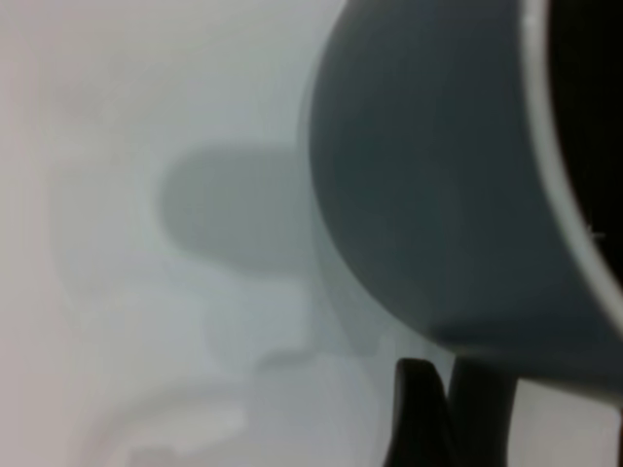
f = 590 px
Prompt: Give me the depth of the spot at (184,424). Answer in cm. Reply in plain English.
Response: The spot at (184,424) sits 15 cm from the camera.

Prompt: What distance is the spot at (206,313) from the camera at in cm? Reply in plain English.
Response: The distance from the camera to the spot at (206,313) is 15 cm.

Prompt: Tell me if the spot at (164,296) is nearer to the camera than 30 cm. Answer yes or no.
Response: yes

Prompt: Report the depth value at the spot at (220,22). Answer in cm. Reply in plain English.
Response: As far as I can tell, the spot at (220,22) is 15 cm from the camera.

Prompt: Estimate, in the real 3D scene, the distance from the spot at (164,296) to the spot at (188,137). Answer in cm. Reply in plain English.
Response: The distance from the spot at (164,296) to the spot at (188,137) is 4 cm.

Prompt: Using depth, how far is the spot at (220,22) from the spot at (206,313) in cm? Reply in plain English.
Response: Measured point to point, the spot at (220,22) and the spot at (206,313) are 7 cm apart.

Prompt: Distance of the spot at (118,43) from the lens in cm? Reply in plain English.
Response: Measured from the camera, the spot at (118,43) is 14 cm away.

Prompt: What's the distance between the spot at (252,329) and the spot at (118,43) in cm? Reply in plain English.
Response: The vector from the spot at (252,329) to the spot at (118,43) has a length of 8 cm.

